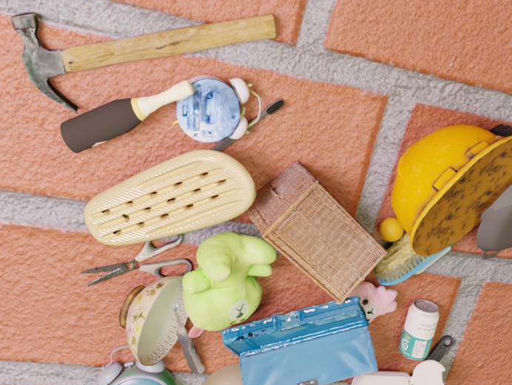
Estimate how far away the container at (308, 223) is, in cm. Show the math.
Opposite edges: (266, 184), (362, 281)
True size ≈ 20.8 cm
Size in the image = sqrt((362 - 266)^2 + (281 - 184)^2) = 136 px
Focal length ≈ 680 px
Distance = focal length * true size / size in the image = 680 * 20.8 / 136 = 104.0 cm
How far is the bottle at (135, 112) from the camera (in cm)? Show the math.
Opposite edges: (63, 140), (192, 87)
True size ≈ 18.7 cm
Size in the image = sqrt((192 - 63)^2 + (140 - 87)^2) = 139 px
Distance = focal length * true size / size in the image = 680 * 18.7 / 139 = 91.5 cm
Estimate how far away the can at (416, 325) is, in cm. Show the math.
Opposite edges: (427, 300), (410, 359)
True size ≈ 11.0 cm
Size in the image = sqrt((427 - 410)^2 + (359 - 300)^2) = 61 px
Distance = focal length * true size / size in the image = 680 * 11.0 / 61 = 122.6 cm
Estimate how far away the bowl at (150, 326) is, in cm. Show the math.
Opposite edges: (153, 281), (153, 364)
True size ≈ 12.6 cm
Size in the image = 364 - 281 = 83 px
Distance = focal length * true size / size in the image = 680 * 12.6 / 83 = 103.2 cm
